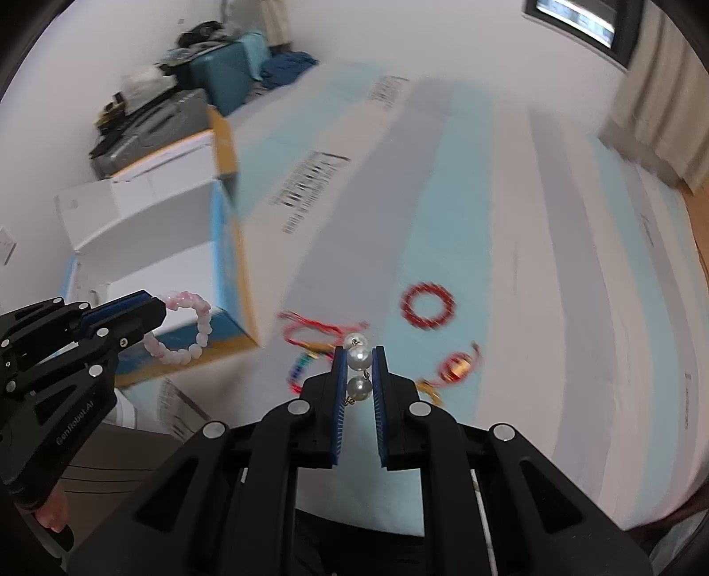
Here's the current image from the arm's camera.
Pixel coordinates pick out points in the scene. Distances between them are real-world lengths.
> I'd like to know the distance between pixel <457, 278> and pixel <461, 223>.
12.8 cm
> I'd like to know the distance between pixel <357, 409> and pixel <575, 401>.
33.2 cm
> I'd like to know the distance between pixel <308, 504> and pixel <434, 89>.
116.3 cm
> Would you say pixel <461, 223> or pixel <457, 278> is farther from the camera?
pixel <461, 223>
> depth check: pixel <575, 401> beyond pixel <434, 89>? Reply YES or NO.
NO
> Ranking pixel <308, 504> and pixel <561, 351> by distance from the camera, which comes out farther?
pixel <561, 351>
